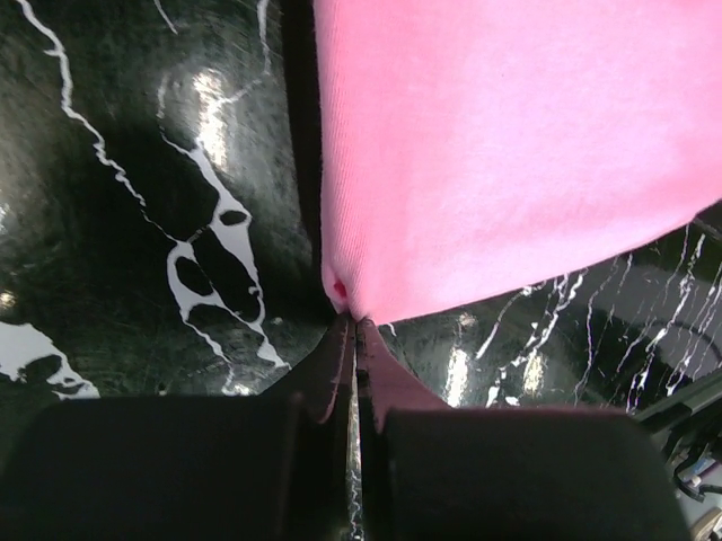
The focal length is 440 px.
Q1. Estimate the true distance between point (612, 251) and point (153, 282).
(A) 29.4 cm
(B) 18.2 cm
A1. B

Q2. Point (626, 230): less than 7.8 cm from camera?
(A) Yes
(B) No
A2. B

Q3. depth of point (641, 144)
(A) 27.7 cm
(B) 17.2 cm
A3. B

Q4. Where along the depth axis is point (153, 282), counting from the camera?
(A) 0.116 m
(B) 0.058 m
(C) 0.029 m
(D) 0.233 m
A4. A

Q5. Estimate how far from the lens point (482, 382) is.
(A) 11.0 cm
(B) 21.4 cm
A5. B

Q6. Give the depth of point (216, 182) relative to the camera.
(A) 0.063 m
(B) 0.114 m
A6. B

